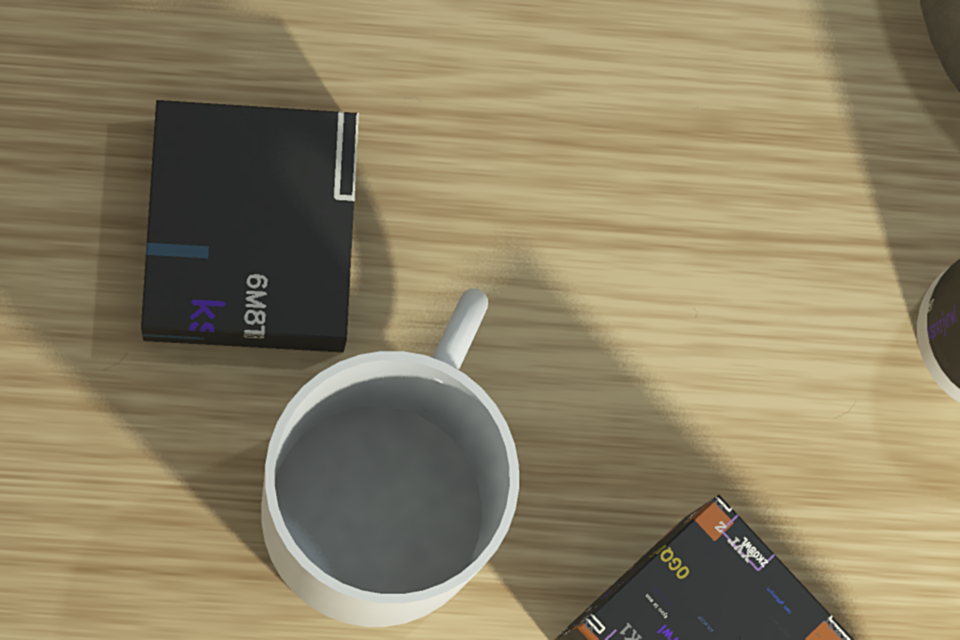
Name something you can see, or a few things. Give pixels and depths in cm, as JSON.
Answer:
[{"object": "mug", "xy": [390, 481], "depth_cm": 98.3}]

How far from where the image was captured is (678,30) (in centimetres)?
102.9

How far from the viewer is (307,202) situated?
0.974 m

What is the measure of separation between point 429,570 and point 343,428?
6.0 cm

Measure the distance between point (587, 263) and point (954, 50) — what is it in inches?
6.30

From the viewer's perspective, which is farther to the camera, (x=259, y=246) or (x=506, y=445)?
(x=259, y=246)

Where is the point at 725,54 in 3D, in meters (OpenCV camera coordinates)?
(0.093, -0.101, 1.029)

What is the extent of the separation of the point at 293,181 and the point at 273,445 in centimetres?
13.1

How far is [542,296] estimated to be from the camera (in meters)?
1.005

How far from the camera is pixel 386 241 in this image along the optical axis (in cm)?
100.4

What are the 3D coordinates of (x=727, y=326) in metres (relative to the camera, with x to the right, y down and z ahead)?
(0.092, 0.002, 1.010)

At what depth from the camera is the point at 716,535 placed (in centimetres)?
91.6

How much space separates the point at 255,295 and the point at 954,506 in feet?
0.889

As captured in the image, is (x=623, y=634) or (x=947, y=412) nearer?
(x=623, y=634)

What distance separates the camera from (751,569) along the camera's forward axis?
0.915 metres

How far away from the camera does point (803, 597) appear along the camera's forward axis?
91.5 cm

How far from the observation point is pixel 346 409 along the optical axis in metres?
0.984
